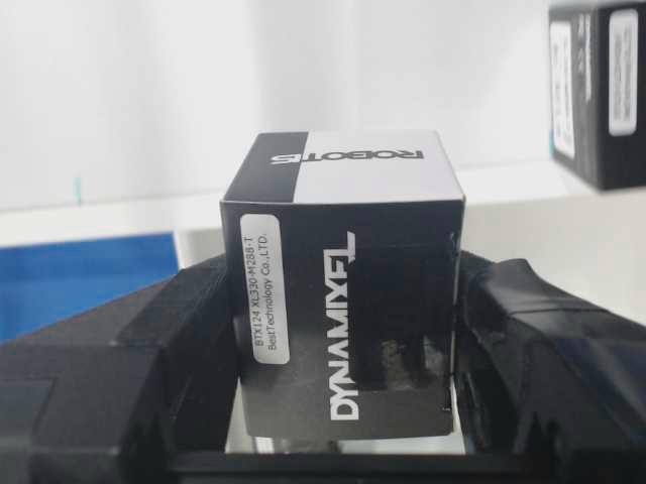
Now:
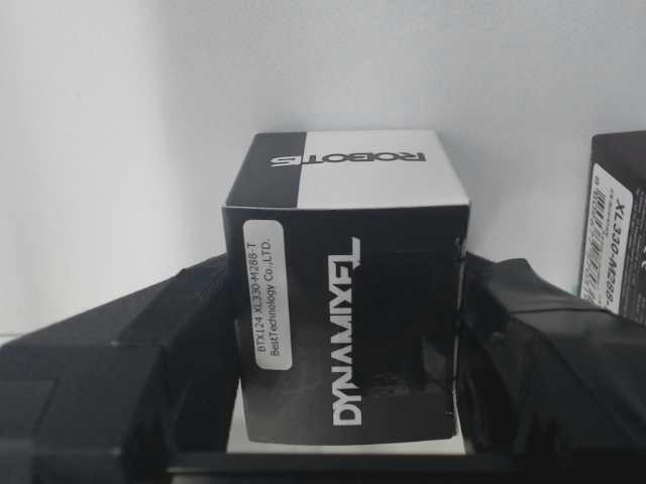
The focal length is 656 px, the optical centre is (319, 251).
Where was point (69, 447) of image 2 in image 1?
on the gripper
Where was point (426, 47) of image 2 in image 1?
out of view
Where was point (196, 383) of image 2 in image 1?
on the gripper
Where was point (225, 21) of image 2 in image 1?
out of view
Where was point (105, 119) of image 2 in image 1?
[207, 31]
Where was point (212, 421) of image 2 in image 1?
on the gripper
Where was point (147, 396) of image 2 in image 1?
on the gripper
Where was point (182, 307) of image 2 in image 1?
on the gripper
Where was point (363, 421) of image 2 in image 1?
moved
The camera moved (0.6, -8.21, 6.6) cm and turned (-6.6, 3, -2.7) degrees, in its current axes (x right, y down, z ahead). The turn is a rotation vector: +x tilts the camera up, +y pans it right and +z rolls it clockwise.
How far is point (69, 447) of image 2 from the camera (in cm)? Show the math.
Same point in image 1: it moves with the camera, so can't triangulate
Depth by eye ≈ 7.5 cm
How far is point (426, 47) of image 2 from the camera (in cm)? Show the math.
Same point in image 1: out of view, so can't triangulate
Depth by eye ≈ 16.5 cm
